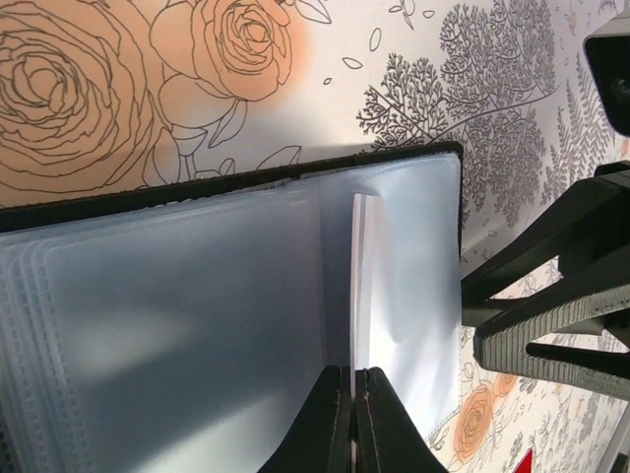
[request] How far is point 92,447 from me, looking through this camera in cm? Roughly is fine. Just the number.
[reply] 8
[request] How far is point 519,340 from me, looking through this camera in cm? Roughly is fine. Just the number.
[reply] 13
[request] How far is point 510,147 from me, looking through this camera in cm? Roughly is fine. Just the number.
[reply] 19
